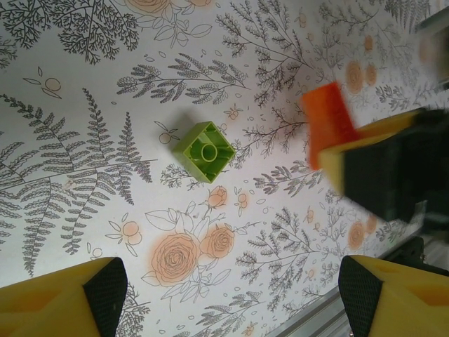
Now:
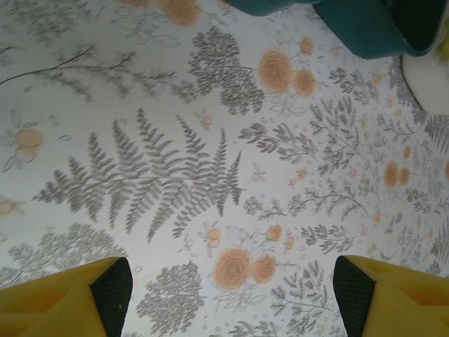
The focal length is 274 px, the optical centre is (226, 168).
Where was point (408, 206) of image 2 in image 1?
[383, 108]
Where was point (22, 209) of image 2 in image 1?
out of view
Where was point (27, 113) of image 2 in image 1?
out of view
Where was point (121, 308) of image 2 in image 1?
on the gripper
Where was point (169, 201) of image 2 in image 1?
[39, 214]
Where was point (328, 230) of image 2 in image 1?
[290, 169]
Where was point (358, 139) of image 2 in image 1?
[299, 45]
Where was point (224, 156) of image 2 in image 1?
[104, 126]
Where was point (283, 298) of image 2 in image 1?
[254, 262]
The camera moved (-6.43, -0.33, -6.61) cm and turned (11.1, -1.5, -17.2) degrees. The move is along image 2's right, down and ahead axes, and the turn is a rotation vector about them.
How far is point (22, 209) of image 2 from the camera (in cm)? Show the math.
Match in image 1: out of view, so can't triangulate
Estimated depth ≈ 16.7 cm
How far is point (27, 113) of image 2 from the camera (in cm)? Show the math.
Match in image 1: out of view, so can't triangulate
Estimated depth ≈ 16.5 cm
